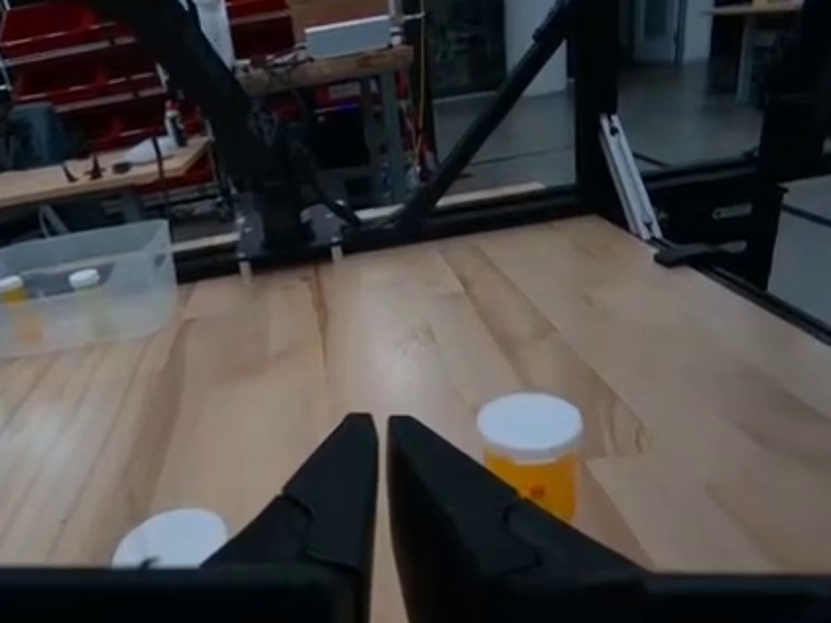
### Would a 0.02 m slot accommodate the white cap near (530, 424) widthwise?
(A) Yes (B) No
B

